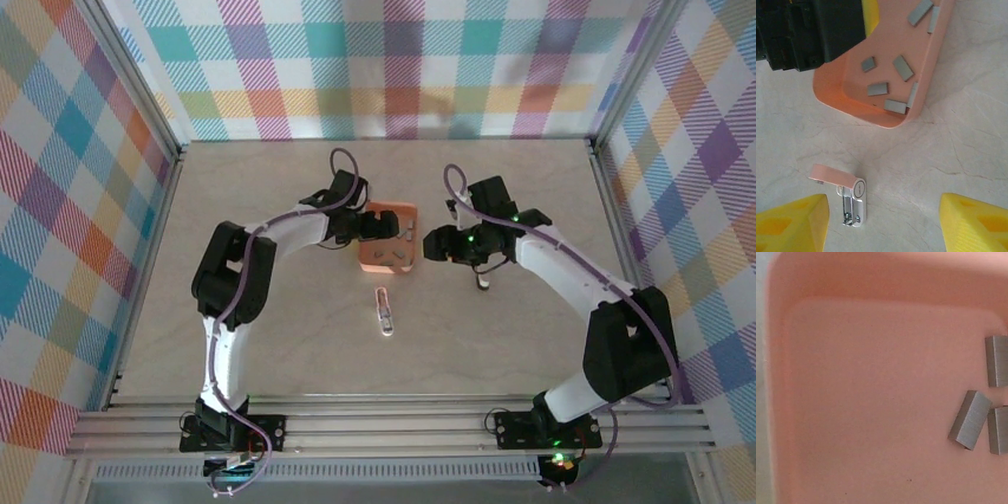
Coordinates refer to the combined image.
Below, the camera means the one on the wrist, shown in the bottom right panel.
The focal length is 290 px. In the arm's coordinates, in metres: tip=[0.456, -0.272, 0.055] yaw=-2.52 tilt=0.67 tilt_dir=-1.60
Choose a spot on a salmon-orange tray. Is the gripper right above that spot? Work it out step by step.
Salmon-orange tray: pixel (874, 279)
Where the gripper would land: (856, 477)
Gap right in the picture: about -0.002 m
Gap up in the picture: about 0.075 m
Picture right, in the arm's axes = (cos(yaw), sin(yaw)) = (cos(-2.52), sin(-2.52)) = (-0.813, -0.582)
Picture up, in the arm's axes = (-sin(yaw), cos(yaw)) = (0.582, -0.813)
Move = gap right * picture right + gap up * picture up = -0.002 * (-0.813, -0.582) + 0.075 * (0.582, -0.813) = (0.045, -0.060) m
Goal = tip + move = (0.456, -0.272) + (0.045, -0.060) = (0.501, -0.332) m
Length of the move = sqrt(0.045^2 + (-0.060)^2) = 0.075 m
Lined up (within 0.02 m)? 0.075 >= 0.02, so no
